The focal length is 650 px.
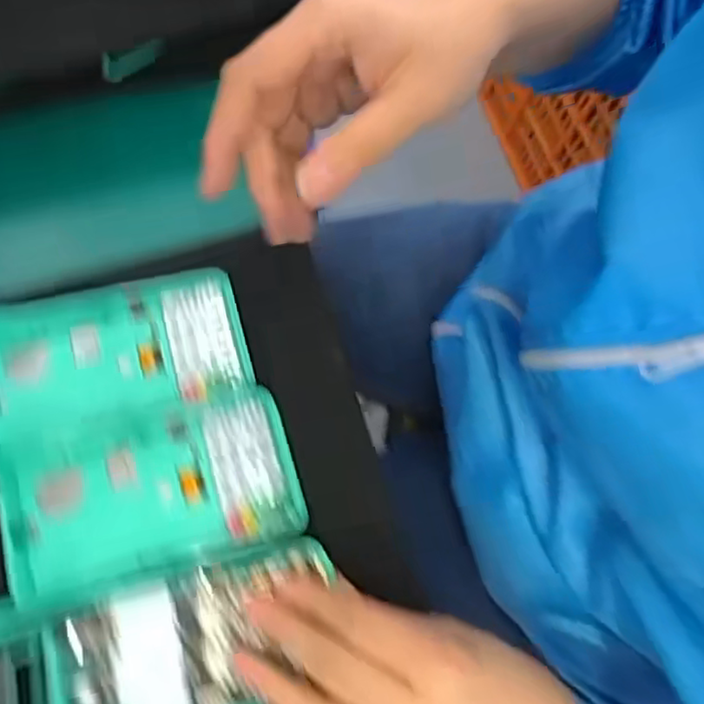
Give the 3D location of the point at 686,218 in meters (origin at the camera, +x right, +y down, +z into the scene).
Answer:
(0.138, -0.056, 0.278)

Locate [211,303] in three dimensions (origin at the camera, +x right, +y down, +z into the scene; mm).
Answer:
(-83, -29, 375)

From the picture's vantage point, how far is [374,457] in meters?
0.59

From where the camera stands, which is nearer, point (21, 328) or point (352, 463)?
point (21, 328)

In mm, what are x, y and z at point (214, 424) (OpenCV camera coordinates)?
(-77, 39, 361)

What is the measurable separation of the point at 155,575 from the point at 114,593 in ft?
0.07

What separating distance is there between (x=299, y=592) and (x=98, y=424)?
14.0cm

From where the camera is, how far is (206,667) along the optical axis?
1.095ft

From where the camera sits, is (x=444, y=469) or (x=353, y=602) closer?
(x=353, y=602)

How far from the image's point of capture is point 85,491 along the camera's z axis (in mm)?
350

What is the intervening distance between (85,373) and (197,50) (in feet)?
0.66

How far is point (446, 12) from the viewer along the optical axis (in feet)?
0.88

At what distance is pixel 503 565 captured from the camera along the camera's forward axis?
1.407ft

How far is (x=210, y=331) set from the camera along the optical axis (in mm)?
374

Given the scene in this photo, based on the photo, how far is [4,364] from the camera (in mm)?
350

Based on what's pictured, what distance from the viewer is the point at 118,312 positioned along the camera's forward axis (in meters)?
0.37

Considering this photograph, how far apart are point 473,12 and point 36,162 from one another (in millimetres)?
298

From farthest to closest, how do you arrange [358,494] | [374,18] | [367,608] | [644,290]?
1. [358,494]
2. [367,608]
3. [644,290]
4. [374,18]

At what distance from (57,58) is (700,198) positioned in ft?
1.09

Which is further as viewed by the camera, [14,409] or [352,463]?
[352,463]

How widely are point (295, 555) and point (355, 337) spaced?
0.925ft

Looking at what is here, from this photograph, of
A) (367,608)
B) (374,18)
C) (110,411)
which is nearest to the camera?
(374,18)

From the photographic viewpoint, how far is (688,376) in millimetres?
262
